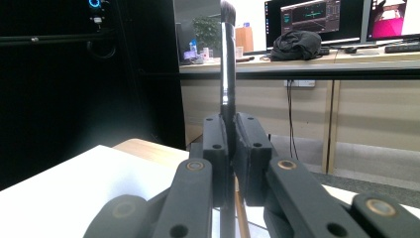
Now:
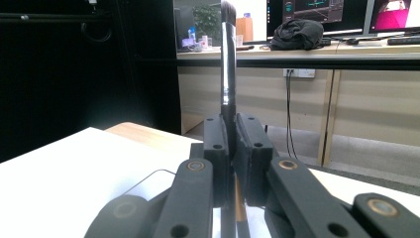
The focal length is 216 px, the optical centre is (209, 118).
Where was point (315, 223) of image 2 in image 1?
on the gripper
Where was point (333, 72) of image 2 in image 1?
[333, 81]
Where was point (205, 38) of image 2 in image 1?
[206, 50]
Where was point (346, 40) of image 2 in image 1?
[344, 48]
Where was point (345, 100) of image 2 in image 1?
[346, 108]
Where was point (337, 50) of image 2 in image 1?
[335, 59]
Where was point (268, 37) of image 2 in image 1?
[268, 47]
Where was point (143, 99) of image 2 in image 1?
[147, 112]
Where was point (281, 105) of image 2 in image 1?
[283, 114]
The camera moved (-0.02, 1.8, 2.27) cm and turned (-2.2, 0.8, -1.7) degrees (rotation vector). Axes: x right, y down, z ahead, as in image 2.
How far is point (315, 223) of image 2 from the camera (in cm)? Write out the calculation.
In image 1: it moves with the camera, so can't triangulate
Estimated depth ≈ 4.8 cm
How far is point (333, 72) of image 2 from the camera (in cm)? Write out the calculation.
In image 1: (333, 81)
Lens distortion: small
With the camera's turn undone = (333, 81) rotated by (2.2, -0.8, 1.7) degrees = (331, 76)
Shift in y = 76 - 72 = 4 px, too small to triangulate
Estimated depth ≈ 117.1 cm
